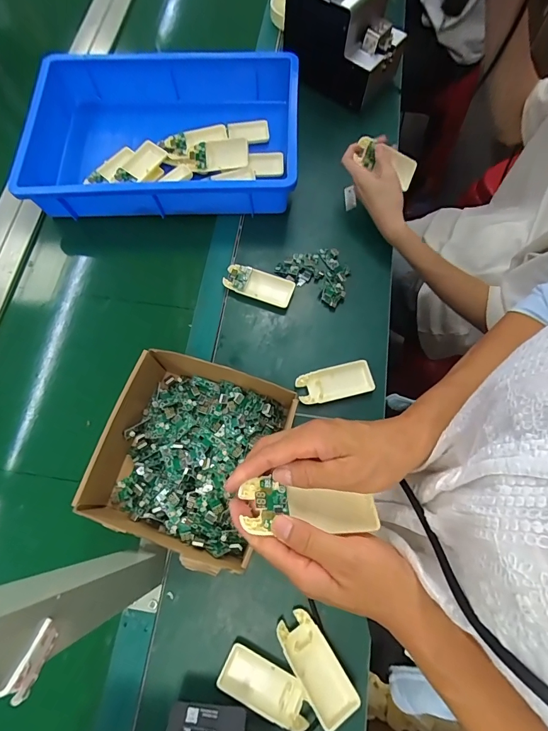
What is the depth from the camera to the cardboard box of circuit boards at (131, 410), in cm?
48.4
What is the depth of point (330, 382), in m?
0.532
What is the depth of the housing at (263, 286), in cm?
58.9
